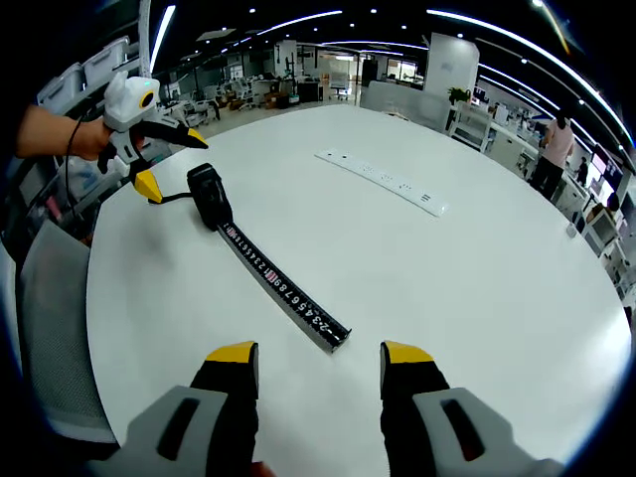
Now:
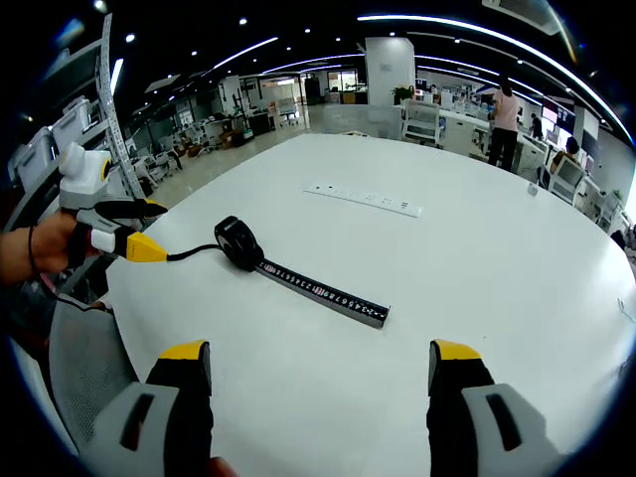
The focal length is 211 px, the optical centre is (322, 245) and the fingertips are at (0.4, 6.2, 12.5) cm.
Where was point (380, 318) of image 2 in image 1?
[334, 340]
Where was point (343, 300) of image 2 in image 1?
[294, 298]
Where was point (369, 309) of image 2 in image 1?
[322, 322]
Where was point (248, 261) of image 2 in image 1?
[212, 218]
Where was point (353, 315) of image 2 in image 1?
[299, 323]
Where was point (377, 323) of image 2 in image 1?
[326, 346]
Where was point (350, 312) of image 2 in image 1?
[296, 318]
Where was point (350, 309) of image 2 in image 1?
[297, 314]
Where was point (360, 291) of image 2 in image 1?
[325, 297]
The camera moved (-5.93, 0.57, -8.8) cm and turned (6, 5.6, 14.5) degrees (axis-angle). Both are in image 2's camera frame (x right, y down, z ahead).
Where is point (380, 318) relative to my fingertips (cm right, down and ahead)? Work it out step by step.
In image 1: (334, 340)
Lens distortion: small
With the camera's turn undone = (334, 340) rotated by (-6, -5.6, -14.5) degrees = (341, 363)
Disparity in y = 363 - 318 = 45 px
Pixels from centre = 363 - 245 = 118 px
Depth = (focal length * move down - pixels from centre * move ahead) / disparity = (211 * 0.57 - 118 * (-8.8)) / 45 = (120.27 - (-1038.4)) / 45 = 1158.67 / 45 = 25.7 cm
Right of the camera ≈ 7.7 cm
Down from the camera ≈ 9.5 cm
Offset = (right, down, depth) - fingertips = (7.7, 9.5, 25.7) - (0.4, 6.2, 12.5) = (7.3, 3.3, 13.2) cm
Between the fingers? no
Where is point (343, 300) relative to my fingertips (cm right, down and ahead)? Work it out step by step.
In image 1: (294, 298)
Lens distortion: small
With the camera's turn undone = (294, 298) rotated by (-6, -5.6, -14.5) degrees = (289, 331)
Disparity in x = 289 - 343 = -54 px
Pixels from centre = 289 - 322 = -33 px
Depth = (focal length * move right - pixels from centre * move ahead) / disparity = (211 * (-5.93) - (-33) * (-8.8)) / (-54) = (-1251.23 - 290.4) / (-54) = -1541.63 / (-54) = 28.5 cm
Right of the camera ≈ 2.9 cm
Down from the camera ≈ 7.6 cm
Offset = (right, down, depth) - fingertips = (2.9, 7.6, 28.5) - (0.4, 6.2, 12.5) = (2.5, 1.4, 16.0) cm
Between the fingers? no
